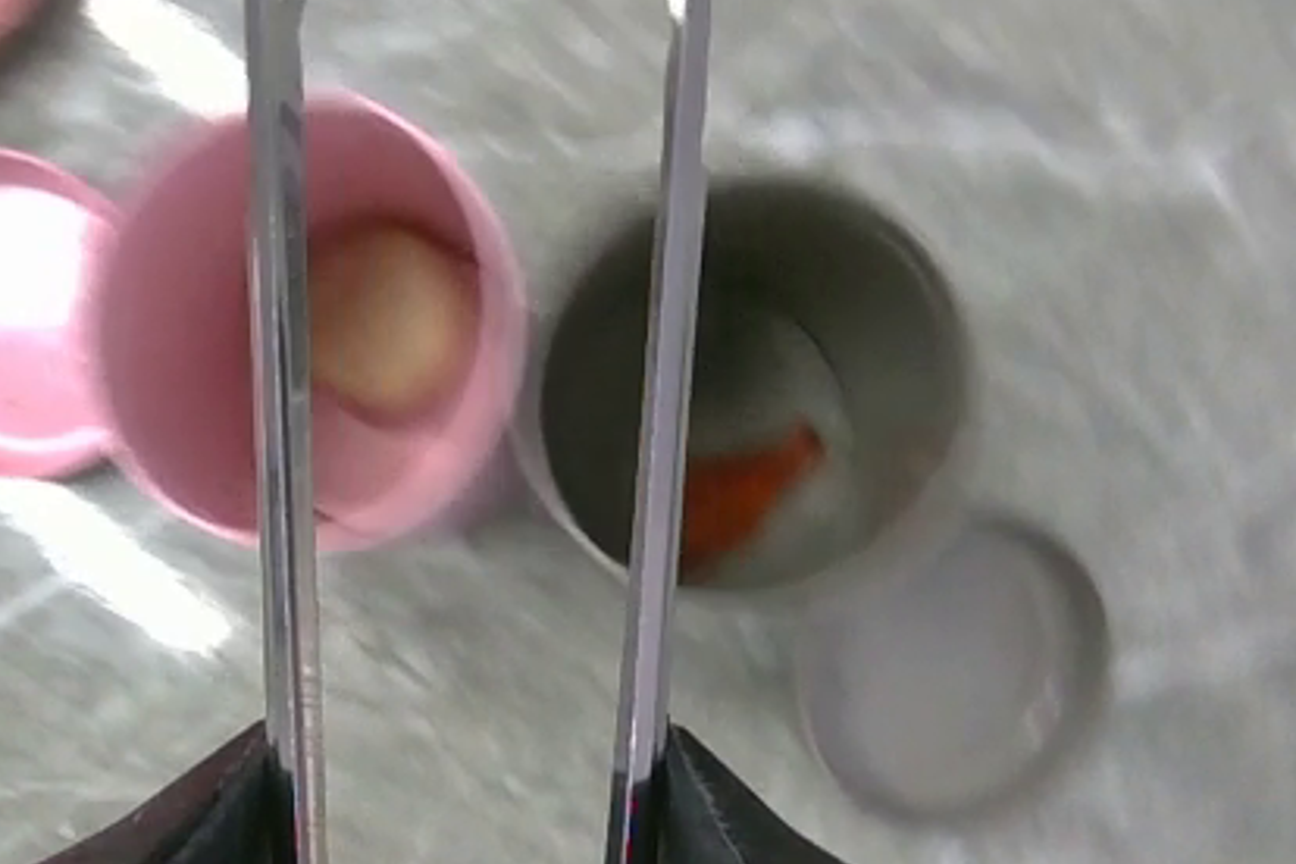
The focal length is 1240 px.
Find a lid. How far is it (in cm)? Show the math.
Pixel: (950, 687)
Edges: (824, 760), (1099, 598)
Size in the image = √((1099 - 824)² + (760 - 598)²) = 319 px
True size ≈ 10.8 cm
Depth = focal length · true size / size in the image = 1240 · 10.8 / 319 = 42.0 cm
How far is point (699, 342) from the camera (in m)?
0.43
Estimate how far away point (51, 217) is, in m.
0.43
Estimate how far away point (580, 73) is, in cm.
43.0
